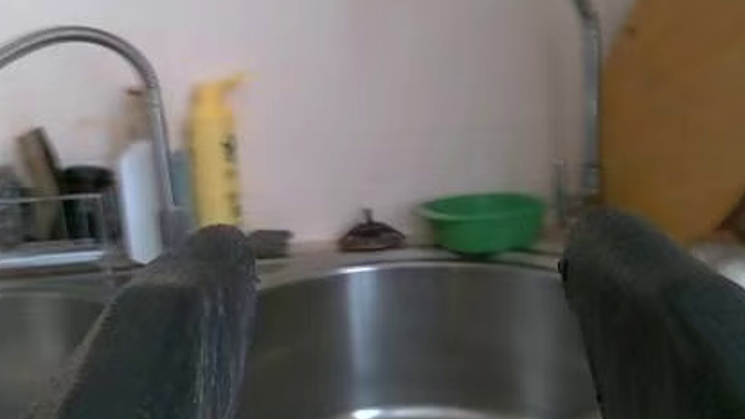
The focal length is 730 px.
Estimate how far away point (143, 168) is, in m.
0.774
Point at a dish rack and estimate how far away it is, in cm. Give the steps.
Location: (49, 232)
Edge pixels: (22, 198), (23, 270)
Size in the image = √((23 − 22)² + (270 − 198)²) = 72 px
True size ≈ 7.8 cm
Distance = focal length × true size / size in the image = 730 × 7.8 / 72 = 79.1 cm
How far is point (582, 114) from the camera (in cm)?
79.0
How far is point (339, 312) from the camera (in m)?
0.718
